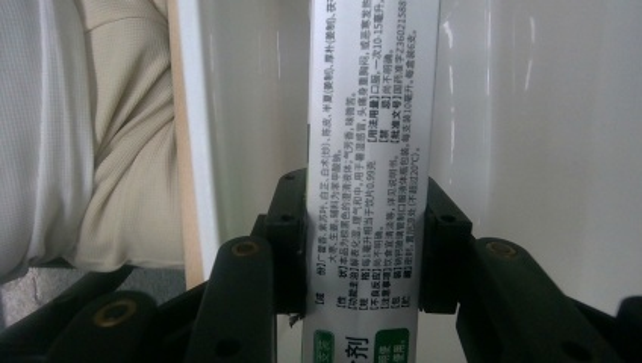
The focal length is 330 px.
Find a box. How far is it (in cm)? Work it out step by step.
Location: (371, 114)
Edges: (308, 179), (427, 183)
Size in the image = √((427 − 308)² + (183 − 179)²) = 119 px
Actual size ≈ 2.9 cm
Depth = focal length × actual size / size in the image = 330 × 2.9 / 119 = 8.0 cm
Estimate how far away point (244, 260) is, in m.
0.069
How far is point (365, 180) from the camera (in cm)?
7.8
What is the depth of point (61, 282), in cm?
90.2
